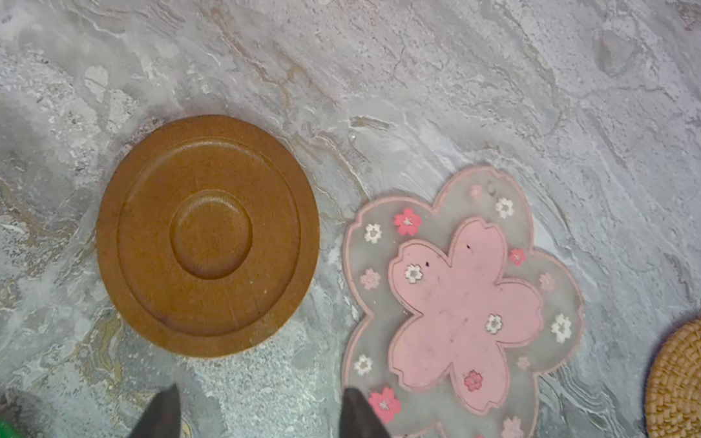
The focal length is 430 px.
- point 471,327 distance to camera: 11 inches.
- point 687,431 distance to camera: 13 inches.
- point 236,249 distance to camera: 8 inches.
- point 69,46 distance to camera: 7 inches.
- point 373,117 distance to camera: 10 inches.
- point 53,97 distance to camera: 7 inches.
